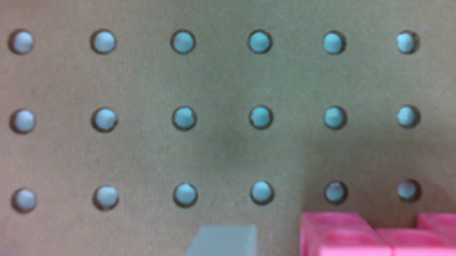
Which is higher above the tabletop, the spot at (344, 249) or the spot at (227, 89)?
spot at (344, 249)

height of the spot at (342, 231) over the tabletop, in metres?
0.024

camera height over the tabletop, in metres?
0.185

